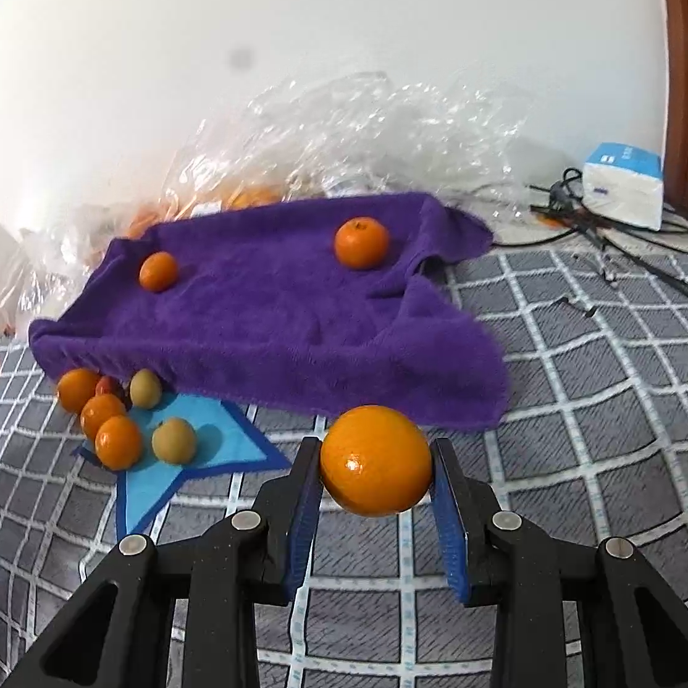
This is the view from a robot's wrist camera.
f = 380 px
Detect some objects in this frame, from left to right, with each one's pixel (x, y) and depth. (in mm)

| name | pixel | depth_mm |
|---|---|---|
| green round fruit | [145, 387] | 214 |
| green round fruit | [174, 441] | 178 |
| purple towel | [257, 306] | 278 |
| clear plastic bag | [357, 133] | 374 |
| blue and white box | [623, 183] | 289 |

